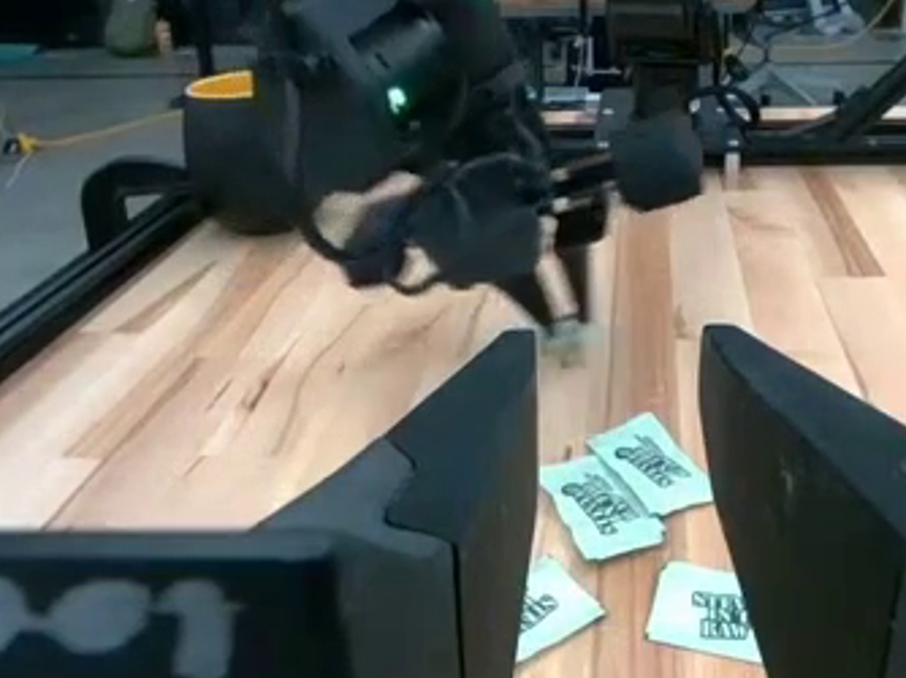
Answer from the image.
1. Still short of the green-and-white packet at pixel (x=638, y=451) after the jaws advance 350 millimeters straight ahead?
No
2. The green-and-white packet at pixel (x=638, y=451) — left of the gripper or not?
No
